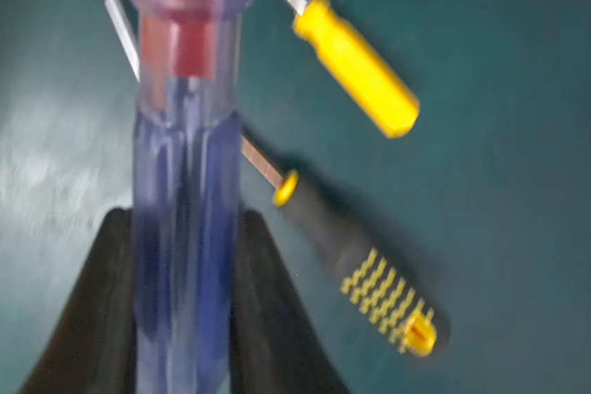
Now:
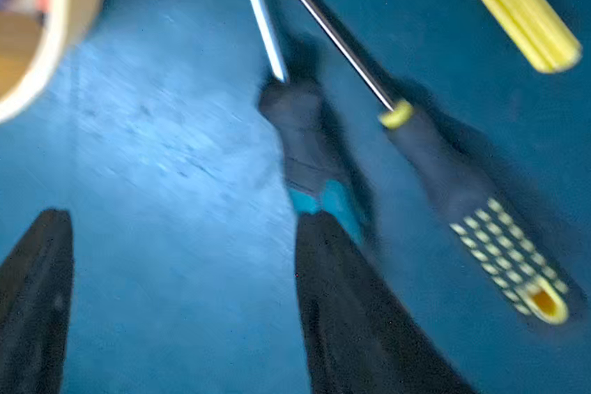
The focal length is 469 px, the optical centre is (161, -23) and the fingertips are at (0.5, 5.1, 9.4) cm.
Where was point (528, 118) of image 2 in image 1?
[389, 168]
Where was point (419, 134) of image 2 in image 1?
[306, 203]
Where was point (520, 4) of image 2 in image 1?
[370, 80]
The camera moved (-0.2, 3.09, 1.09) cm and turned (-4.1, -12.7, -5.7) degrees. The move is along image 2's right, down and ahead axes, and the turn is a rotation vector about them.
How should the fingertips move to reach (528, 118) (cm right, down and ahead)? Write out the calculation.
Same point in image 1: (389, 168)
Lens distortion: small, but non-square pixels can throw off triangulation
Estimated depth ~ 19.7 cm
Right of the camera ~ 15.4 cm
Down from the camera ~ 5.6 cm
Offset = (right, down, depth) - fingertips = (15.4, 5.6, 19.7) - (0.5, 5.1, 9.4) = (14.9, 0.5, 10.3) cm
Would closing now pinch that exact spot? no
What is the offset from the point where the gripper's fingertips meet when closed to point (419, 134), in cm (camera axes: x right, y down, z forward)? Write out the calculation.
Same point in image 1: (306, 203)
Lens distortion: small, but non-square pixels can throw off triangulation
Estimated depth ~ 19.2 cm
Right of the camera ~ 10.6 cm
Down from the camera ~ 6.0 cm
Offset = (right, down, depth) - fingertips = (10.6, 6.0, 19.2) - (0.5, 5.1, 9.4) = (10.1, 0.9, 9.8) cm
Would closing now pinch that exact spot? no
